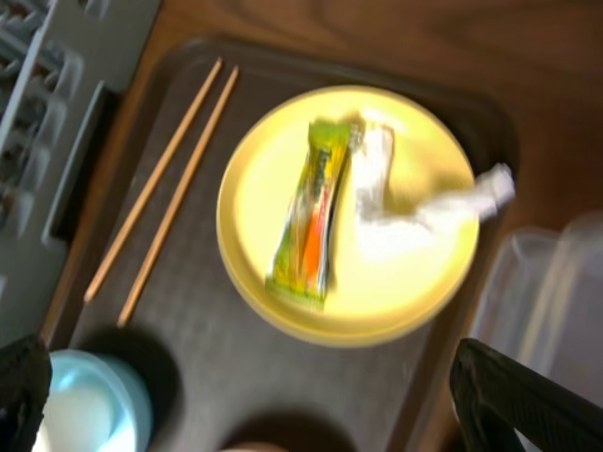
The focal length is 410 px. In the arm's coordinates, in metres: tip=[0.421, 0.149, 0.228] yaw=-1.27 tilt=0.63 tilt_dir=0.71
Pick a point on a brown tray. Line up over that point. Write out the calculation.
Brown tray: pixel (253, 372)
Where the gripper would land: (328, 312)
Offset right in the picture ≈ -0.060 m
Offset up in the picture ≈ -0.047 m
Picture right, in the arm's axes = (cos(yaw), sin(yaw)) = (cos(-1.27), sin(-1.27)) = (0.296, -0.955)
Picture up, in the arm's axes = (-sin(yaw), cos(yaw)) = (0.955, 0.296)
Move = offset right · picture right + offset up · picture up = -0.060 · (0.296, -0.955) + (-0.047) · (0.955, 0.296) = (-0.063, 0.043) m
New position = tip + move = (0.421, 0.149) + (-0.063, 0.043) = (0.358, 0.192) m
Distance to move = √((-0.063)² + 0.043²) = 0.076 m
Lined up before the move (within 0.02 m)? 0.076 ≥ 0.02, so no
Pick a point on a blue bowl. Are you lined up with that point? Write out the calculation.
Blue bowl: pixel (88, 371)
Where the gripper would land: (328, 312)
Offset right in the picture ≈ -0.179 m
Offset up in the picture ≈ -0.046 m
Picture right, in the arm's axes = (cos(yaw), sin(yaw)) = (cos(-1.27), sin(-1.27)) = (0.296, -0.955)
Picture up, in the arm's axes = (-sin(yaw), cos(yaw)) = (0.955, 0.296)
Move = offset right · picture right + offset up · picture up = -0.179 · (0.296, -0.955) + (-0.046) · (0.955, 0.296) = (-0.097, 0.157) m
New position = tip + move = (0.421, 0.149) + (-0.097, 0.157) = (0.324, 0.306) m
Distance to move = √((-0.097)² + 0.157²) = 0.185 m
Lined up (within 0.02 m)? 0.185 ≥ 0.02, so no
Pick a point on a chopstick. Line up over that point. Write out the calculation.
Chopstick: pixel (182, 186)
Where the gripper would land: (328, 312)
Offset right in the picture ≈ -0.120 m
Offset up in the picture ≈ 0.103 m
Picture right, in the arm's axes = (cos(yaw), sin(yaw)) = (cos(-1.27), sin(-1.27)) = (0.296, -0.955)
Picture up, in the arm's axes = (-sin(yaw), cos(yaw)) = (0.955, 0.296)
Move = offset right · picture right + offset up · picture up = -0.120 · (0.296, -0.955) + 0.103 · (0.955, 0.296) = (0.063, 0.145) m
New position = tip + move = (0.421, 0.149) + (0.063, 0.145) = (0.484, 0.294) m
Distance to move = √(0.063² + 0.145²) = 0.158 m
Lined up before the move (within 0.02 m)? 0.158 ≥ 0.02, so no
